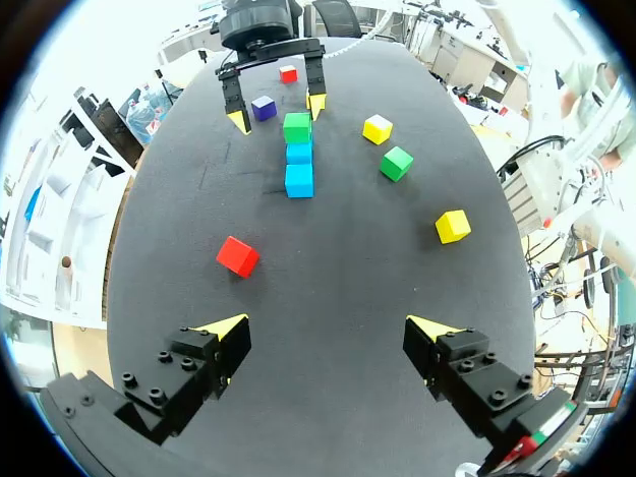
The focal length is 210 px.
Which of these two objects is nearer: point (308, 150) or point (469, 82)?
point (308, 150)

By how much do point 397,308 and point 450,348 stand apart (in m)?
0.158

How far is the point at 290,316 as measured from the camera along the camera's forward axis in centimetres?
21.1

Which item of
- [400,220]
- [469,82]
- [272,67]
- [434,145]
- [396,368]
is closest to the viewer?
[396,368]

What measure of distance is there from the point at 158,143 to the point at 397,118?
470mm

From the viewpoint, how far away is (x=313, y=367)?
0.191m

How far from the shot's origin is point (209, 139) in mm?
308

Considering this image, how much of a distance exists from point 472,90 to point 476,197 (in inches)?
78.95

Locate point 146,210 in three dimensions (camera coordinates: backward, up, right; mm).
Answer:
(-263, 47, -280)

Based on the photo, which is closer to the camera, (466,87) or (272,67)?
(272,67)

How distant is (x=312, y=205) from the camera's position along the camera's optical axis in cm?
25.5

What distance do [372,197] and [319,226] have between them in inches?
3.06

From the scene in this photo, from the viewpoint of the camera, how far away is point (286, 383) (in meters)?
0.184

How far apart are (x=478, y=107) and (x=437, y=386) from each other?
7.155 feet

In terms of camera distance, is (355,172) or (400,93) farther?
(400,93)

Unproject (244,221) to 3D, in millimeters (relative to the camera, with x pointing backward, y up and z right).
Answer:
(-250, 21, -89)

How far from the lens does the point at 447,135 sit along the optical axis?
306 millimetres

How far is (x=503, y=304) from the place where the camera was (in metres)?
0.201

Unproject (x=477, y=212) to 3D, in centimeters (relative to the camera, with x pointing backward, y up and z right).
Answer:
(-25.0, 4.0, 23.4)

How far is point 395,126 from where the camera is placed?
30.8 cm

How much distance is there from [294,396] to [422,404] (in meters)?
0.145

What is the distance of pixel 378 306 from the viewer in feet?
0.696

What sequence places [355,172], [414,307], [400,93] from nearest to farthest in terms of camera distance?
[414,307] → [355,172] → [400,93]
